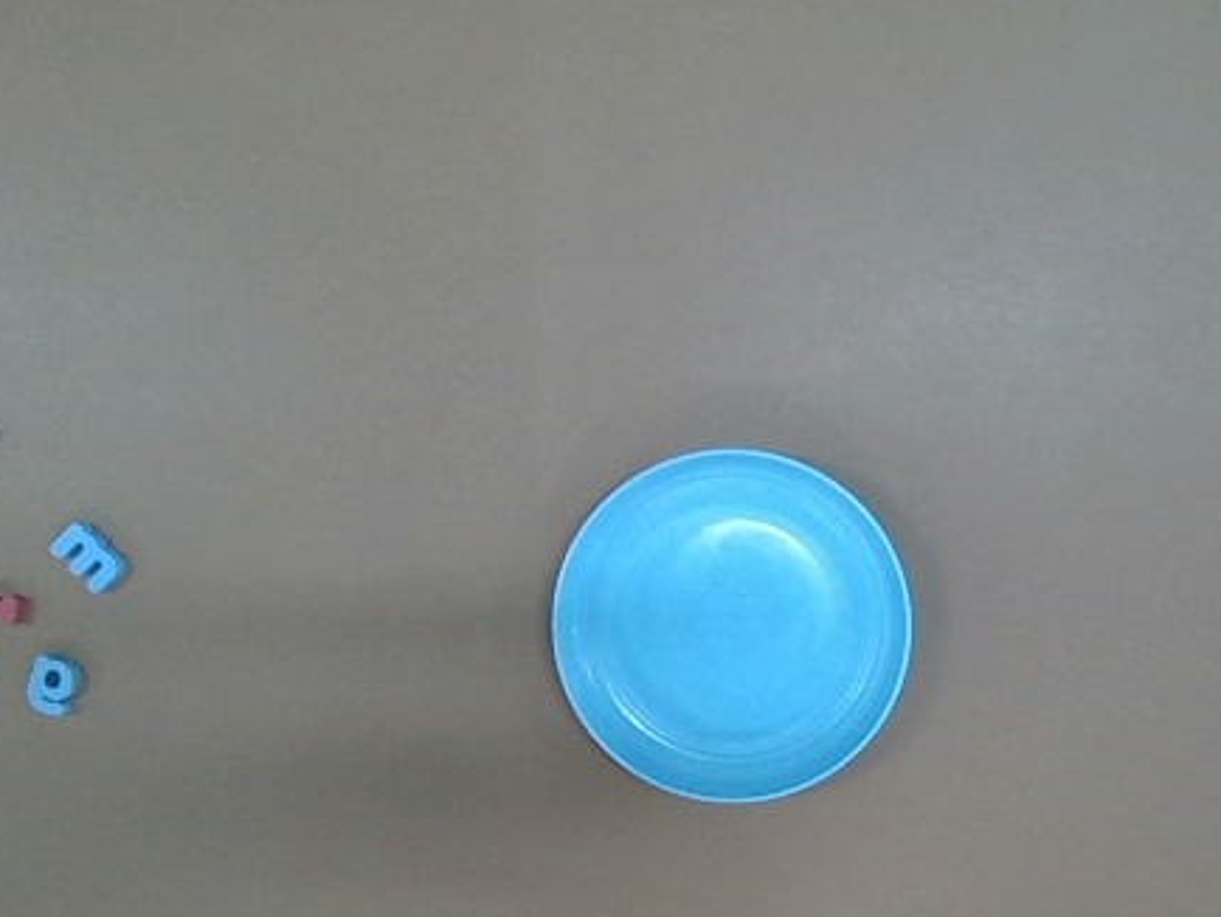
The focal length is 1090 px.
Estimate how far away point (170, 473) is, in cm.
60.9
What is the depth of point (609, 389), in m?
0.602
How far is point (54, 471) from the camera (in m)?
0.609
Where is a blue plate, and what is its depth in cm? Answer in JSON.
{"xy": [732, 603], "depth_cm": 61.8}
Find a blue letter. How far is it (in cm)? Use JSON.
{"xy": [97, 561], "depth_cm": 61.3}
